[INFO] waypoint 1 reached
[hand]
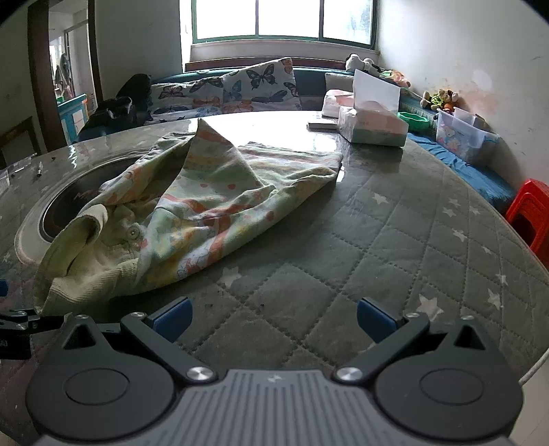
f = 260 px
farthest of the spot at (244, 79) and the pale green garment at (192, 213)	the spot at (244, 79)
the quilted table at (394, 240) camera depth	238 millimetres
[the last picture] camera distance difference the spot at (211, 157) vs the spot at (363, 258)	93 millimetres
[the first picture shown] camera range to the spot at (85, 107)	2592 millimetres
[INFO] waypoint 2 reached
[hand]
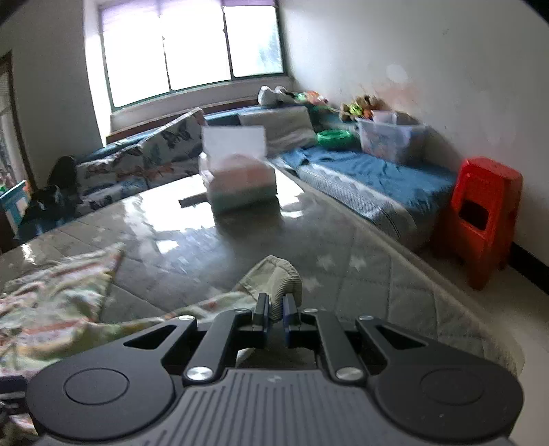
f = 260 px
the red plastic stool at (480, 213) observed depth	915 millimetres
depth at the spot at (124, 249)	363 millimetres
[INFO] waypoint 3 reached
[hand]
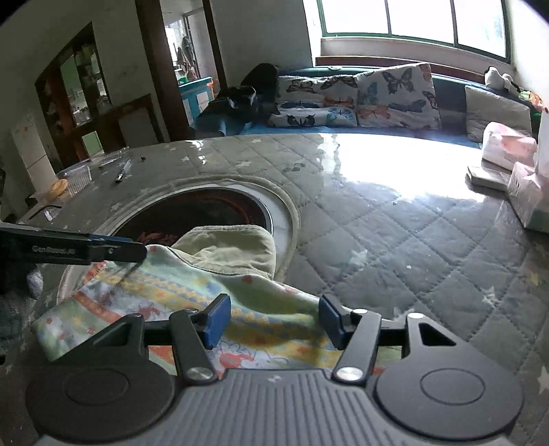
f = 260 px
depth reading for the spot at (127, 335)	77 millimetres
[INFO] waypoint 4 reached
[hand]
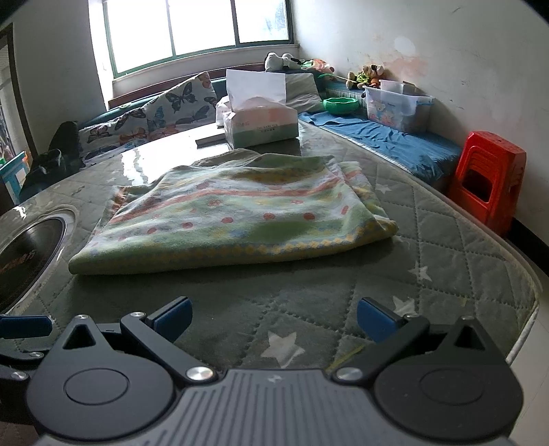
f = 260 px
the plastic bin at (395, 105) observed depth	1311 millimetres
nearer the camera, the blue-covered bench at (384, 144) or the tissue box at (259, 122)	the tissue box
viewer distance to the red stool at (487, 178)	862 millimetres
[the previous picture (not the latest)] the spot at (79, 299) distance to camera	200 millimetres
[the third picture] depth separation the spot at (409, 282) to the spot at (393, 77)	1140 millimetres
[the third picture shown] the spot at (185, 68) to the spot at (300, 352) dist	4329 millimetres
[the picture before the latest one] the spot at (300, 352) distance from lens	147 millimetres
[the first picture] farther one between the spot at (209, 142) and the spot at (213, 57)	the spot at (213, 57)
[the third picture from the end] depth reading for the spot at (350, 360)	62 millimetres
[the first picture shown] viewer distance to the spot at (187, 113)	1606 millimetres
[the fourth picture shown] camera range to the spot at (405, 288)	172 millimetres
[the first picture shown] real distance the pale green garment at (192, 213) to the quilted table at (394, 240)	203 millimetres
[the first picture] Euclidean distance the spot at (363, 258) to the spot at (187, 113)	1809 millimetres
